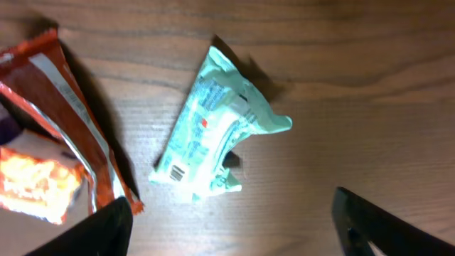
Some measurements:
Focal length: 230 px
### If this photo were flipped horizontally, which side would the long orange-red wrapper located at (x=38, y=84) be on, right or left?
Right

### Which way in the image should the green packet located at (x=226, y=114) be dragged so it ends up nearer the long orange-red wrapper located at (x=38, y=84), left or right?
Left

